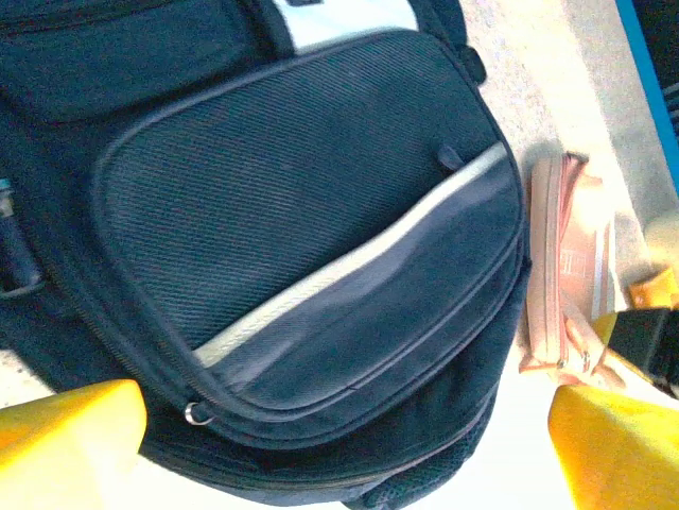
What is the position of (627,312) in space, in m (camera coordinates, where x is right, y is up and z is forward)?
(0.258, -0.052, 0.366)

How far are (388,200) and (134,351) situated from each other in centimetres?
14.7

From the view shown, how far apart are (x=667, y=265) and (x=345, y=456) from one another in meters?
0.488

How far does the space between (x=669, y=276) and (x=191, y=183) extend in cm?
53.9

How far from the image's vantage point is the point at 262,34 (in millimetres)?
218

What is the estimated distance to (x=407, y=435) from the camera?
0.770 ft

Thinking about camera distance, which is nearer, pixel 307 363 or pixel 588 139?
pixel 307 363

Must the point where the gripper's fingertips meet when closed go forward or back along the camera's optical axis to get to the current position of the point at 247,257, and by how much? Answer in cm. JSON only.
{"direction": "forward", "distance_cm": 9.5}

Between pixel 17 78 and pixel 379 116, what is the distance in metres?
0.171

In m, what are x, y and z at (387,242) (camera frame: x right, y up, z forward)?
(0.025, 0.006, 0.215)

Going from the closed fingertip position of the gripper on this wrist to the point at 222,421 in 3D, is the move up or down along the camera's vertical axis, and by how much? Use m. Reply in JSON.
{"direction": "down", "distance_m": 0.045}

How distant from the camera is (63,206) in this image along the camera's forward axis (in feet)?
0.569

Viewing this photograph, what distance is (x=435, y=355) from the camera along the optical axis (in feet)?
0.801

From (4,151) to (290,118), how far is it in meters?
0.123

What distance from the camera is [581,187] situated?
0.416 meters

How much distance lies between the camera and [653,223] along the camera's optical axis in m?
0.513

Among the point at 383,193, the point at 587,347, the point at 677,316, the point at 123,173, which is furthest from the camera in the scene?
the point at 587,347

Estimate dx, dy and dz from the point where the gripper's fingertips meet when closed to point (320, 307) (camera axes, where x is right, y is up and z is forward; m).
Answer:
(-0.010, 0.009, 0.108)

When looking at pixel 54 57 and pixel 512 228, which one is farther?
pixel 512 228

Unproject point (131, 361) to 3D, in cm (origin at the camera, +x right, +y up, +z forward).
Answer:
(-9.3, -4.8, 18.2)

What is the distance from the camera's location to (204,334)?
0.580 ft

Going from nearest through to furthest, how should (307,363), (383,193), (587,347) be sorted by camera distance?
(307,363) < (383,193) < (587,347)

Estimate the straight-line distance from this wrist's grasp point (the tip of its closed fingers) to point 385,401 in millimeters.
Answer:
147

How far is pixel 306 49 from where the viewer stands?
0.226 m

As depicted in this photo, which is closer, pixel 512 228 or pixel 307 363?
pixel 307 363

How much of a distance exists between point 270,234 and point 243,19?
0.115 metres

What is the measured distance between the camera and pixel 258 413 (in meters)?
0.183
